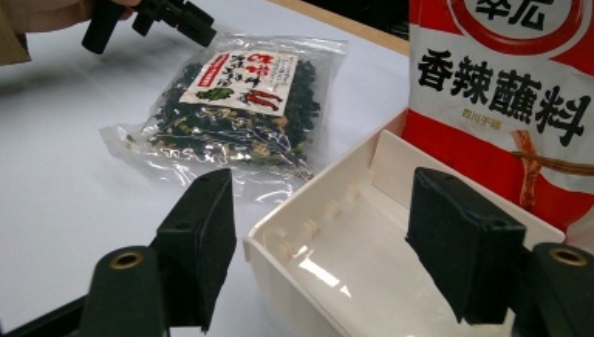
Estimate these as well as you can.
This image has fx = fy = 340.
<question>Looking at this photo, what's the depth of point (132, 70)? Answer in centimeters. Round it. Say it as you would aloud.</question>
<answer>Forty-one centimetres.</answer>
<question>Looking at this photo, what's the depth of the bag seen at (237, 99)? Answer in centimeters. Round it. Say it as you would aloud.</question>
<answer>Thirty-two centimetres.</answer>
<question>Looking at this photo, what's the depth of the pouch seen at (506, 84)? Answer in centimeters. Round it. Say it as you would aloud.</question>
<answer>Nineteen centimetres.</answer>
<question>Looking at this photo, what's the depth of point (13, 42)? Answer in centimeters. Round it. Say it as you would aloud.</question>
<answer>Thirty-one centimetres.</answer>
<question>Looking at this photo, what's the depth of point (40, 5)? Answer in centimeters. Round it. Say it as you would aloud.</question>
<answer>Thirty-two centimetres.</answer>
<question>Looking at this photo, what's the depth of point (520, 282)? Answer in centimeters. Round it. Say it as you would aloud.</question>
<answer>Seven centimetres.</answer>
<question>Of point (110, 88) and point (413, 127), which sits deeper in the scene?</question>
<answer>Point (110, 88).</answer>
